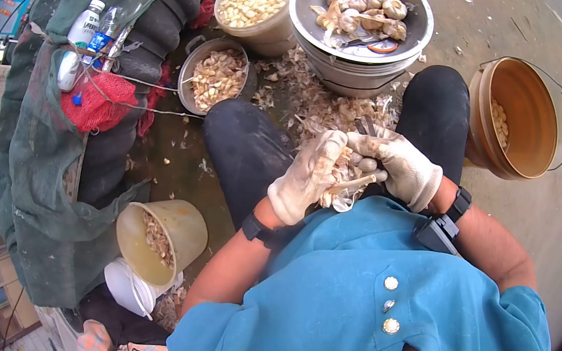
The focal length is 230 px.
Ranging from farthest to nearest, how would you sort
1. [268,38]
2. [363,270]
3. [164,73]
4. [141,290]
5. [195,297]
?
[164,73], [141,290], [268,38], [195,297], [363,270]

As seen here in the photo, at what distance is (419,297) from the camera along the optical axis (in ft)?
0.526

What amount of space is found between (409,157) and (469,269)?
0.158 meters

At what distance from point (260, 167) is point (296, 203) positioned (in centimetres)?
13.5

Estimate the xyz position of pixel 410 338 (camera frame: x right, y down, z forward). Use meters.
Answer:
(0.098, 0.126, 0.124)

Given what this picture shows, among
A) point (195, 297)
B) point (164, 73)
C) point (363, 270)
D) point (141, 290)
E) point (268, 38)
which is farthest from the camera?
point (164, 73)

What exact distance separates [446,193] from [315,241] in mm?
186

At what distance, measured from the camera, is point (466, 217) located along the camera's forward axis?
8.50 inches

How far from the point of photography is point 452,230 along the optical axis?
21.7cm

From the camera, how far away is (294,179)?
11.13 inches

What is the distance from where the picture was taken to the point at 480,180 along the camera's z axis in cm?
64.3

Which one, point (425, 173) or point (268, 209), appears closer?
point (425, 173)

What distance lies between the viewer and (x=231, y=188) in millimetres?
406

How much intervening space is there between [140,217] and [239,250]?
73.4 cm

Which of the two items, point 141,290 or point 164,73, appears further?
point 164,73

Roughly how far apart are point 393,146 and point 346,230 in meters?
0.134

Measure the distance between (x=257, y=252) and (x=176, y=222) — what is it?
565 millimetres

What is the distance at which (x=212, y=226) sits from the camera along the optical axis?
0.921 metres

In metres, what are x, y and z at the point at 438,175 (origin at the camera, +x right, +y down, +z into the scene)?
(0.189, -0.001, 0.231)

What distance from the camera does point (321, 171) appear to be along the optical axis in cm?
27.1

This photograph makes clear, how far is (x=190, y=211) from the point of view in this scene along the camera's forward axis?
876 millimetres

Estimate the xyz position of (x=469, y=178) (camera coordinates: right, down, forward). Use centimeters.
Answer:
(71.5, 0.7, 66.5)
